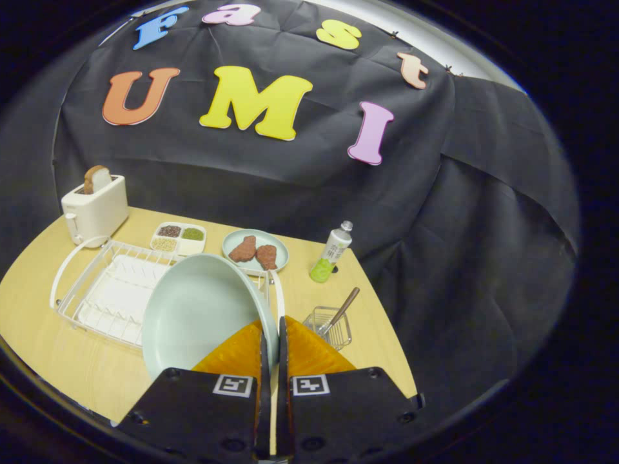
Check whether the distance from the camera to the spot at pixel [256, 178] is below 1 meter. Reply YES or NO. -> YES
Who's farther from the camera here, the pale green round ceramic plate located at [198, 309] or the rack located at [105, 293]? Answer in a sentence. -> Between the pale green round ceramic plate located at [198, 309] and the rack located at [105, 293], the greater distance from the camera belongs to the rack.
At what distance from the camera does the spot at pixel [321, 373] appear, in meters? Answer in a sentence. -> Seen from the camera, the spot at pixel [321, 373] lies at a depth of 0.070 meters.
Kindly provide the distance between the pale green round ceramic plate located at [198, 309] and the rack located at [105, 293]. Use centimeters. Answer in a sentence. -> The segment joining the pale green round ceramic plate located at [198, 309] and the rack located at [105, 293] has a length of 34.0 centimeters.
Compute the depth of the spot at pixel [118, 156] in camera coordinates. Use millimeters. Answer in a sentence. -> The distance between the lens and the spot at pixel [118, 156] is 475 millimeters.
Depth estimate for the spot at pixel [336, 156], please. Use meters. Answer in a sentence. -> Seen from the camera, the spot at pixel [336, 156] lies at a depth of 0.735 meters.
